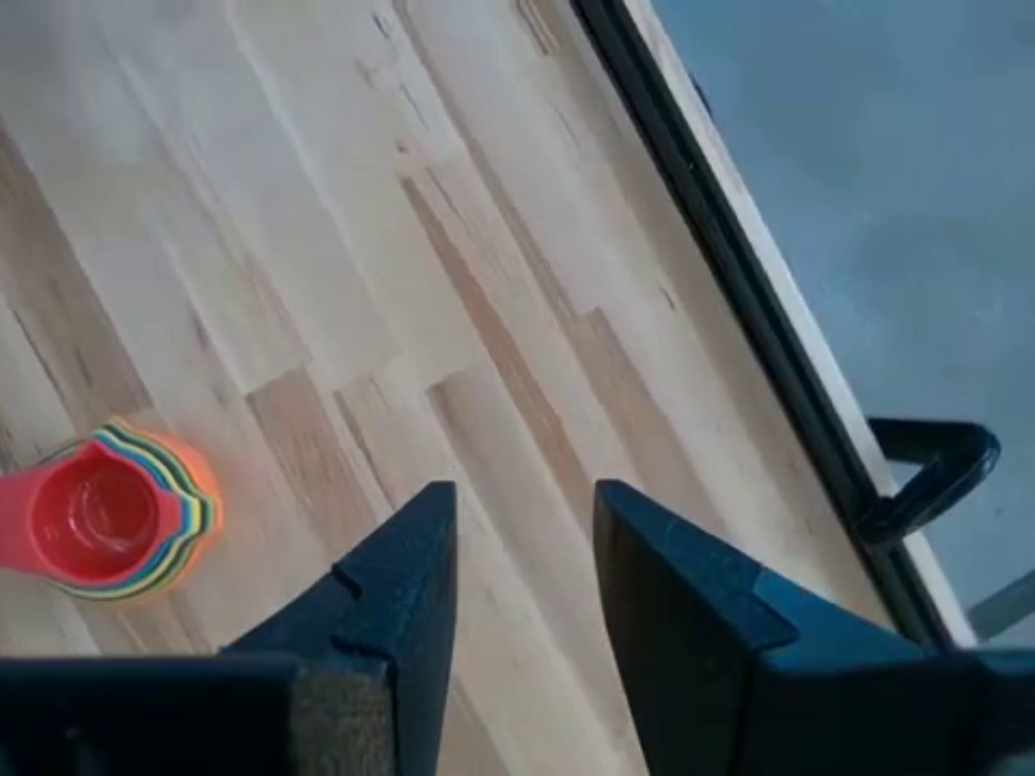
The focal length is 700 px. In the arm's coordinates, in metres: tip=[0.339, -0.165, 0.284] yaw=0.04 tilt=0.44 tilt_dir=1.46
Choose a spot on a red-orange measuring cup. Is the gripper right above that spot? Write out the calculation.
Red-orange measuring cup: at (98, 520)
Going straight down, the gripper lands at: (453, 458)
Error right in the image ≈ -0.175 m
Error up in the image ≈ -0.028 m
Image right, in the arm's axes = (cos(yaw), sin(yaw)) = (cos(0.04), sin(0.04)) = (0.999, 0.040)
Image up, in the arm's axes = (-sin(yaw), cos(yaw)) = (-0.040, 0.999)
Move = error right × image right + error up × image up = -0.175 × (0.999, 0.040) + (-0.028) × (-0.040, 0.999) = (-0.174, -0.035) m
Goal = tip + move = (0.339, -0.165) + (-0.174, -0.035) = (0.165, -0.200) m
Distance to move = √((-0.174)² + (-0.035)²) = 0.177 m
Lined up (within 0.02 m)? 0.177 ≥ 0.02, so no
